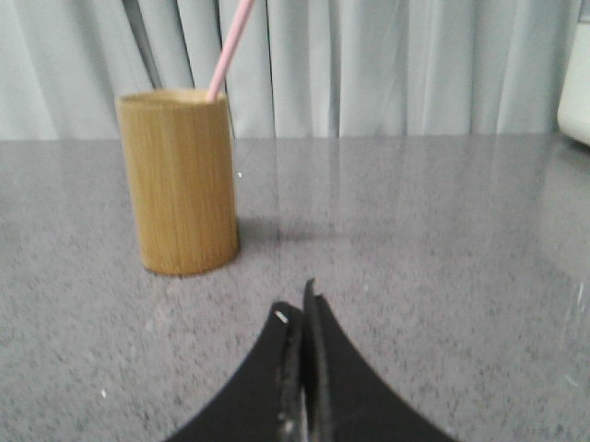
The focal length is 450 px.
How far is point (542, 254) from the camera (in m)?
0.370
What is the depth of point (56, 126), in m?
0.791
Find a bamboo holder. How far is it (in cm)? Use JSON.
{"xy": [175, 133], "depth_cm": 31.3}
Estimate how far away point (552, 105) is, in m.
0.711
